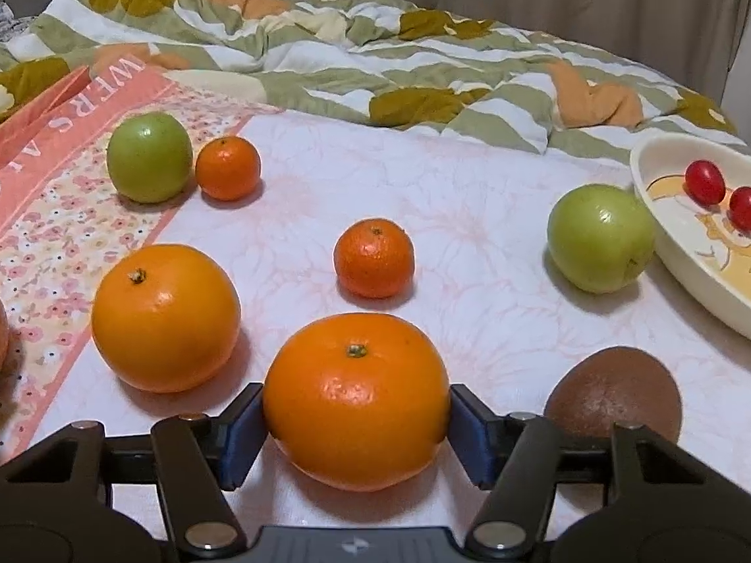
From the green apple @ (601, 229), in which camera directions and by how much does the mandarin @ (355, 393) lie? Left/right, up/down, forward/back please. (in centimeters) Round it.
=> left: 11, down: 5 and back: 9
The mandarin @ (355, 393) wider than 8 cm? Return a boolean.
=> False
